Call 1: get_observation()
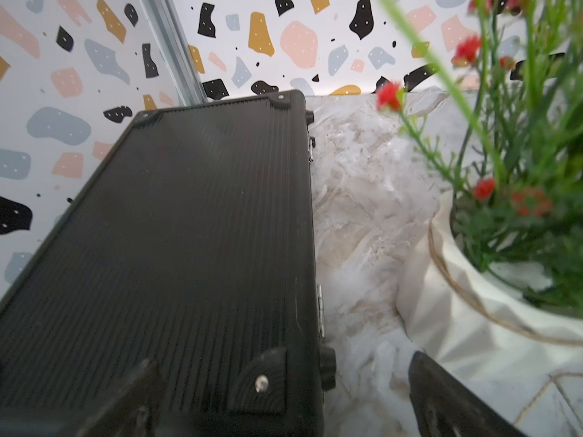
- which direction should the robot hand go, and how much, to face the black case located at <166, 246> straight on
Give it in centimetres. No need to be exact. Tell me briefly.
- Move the gripper 8 cm left and 0 cm up.
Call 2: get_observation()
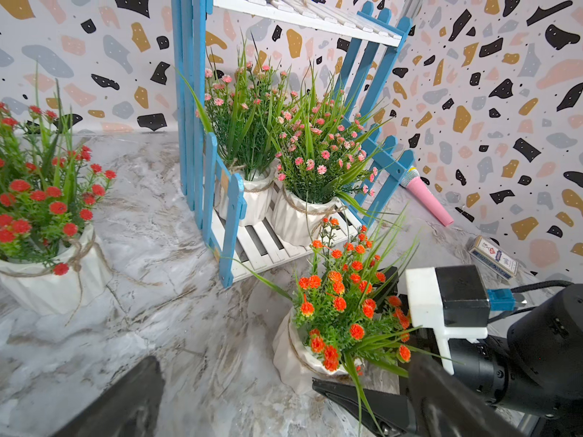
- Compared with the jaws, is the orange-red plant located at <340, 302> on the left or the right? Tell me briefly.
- right
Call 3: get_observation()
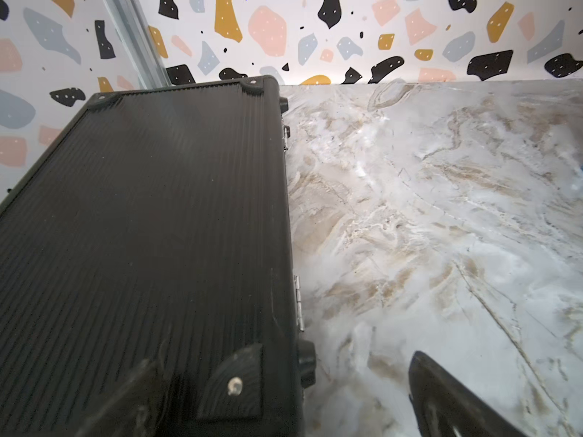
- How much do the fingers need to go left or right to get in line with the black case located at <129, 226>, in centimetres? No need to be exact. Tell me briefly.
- 10 cm left.
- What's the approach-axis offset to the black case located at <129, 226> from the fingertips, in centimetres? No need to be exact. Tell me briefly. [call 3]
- The black case located at <129, 226>: 7 cm.
